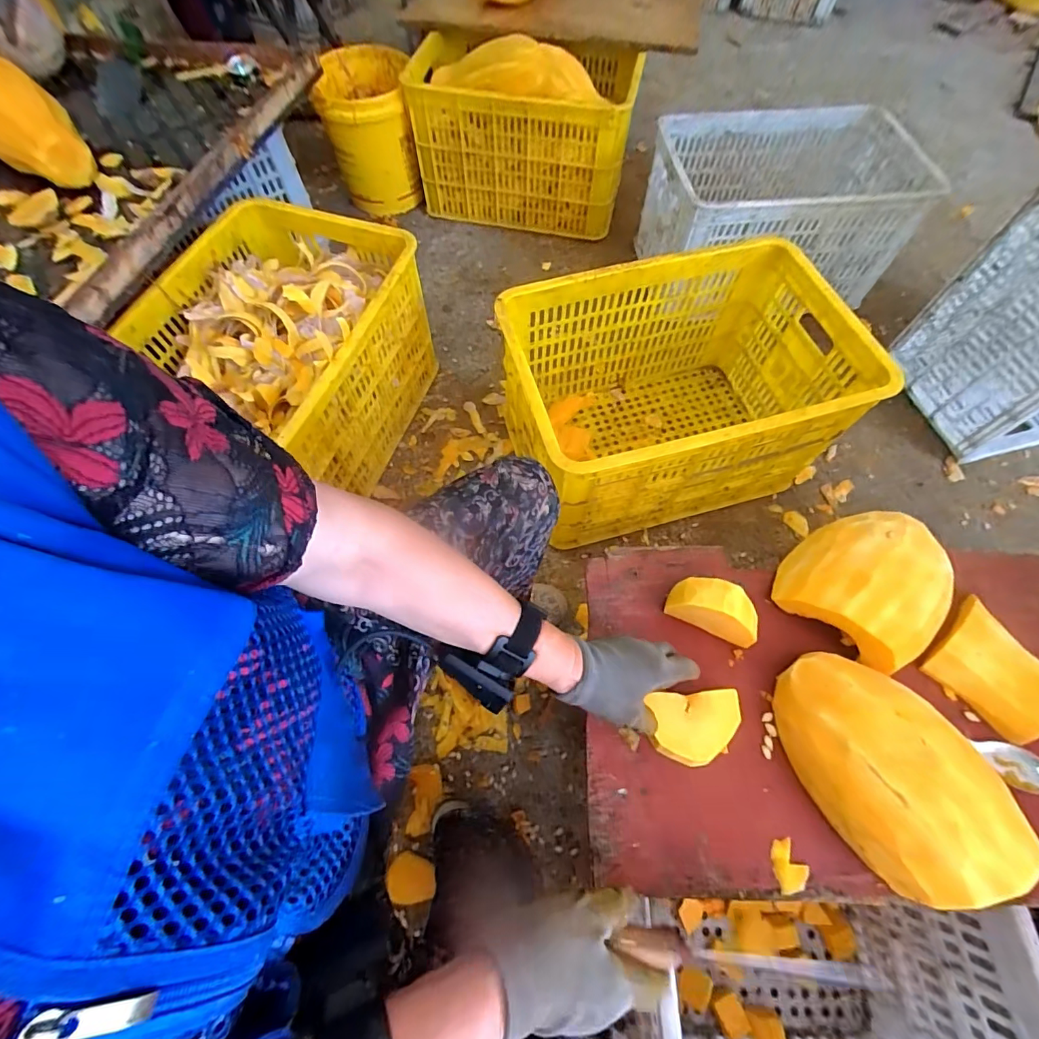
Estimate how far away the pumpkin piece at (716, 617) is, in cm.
49.3
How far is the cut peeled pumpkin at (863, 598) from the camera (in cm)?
49.8
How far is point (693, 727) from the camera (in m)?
0.44
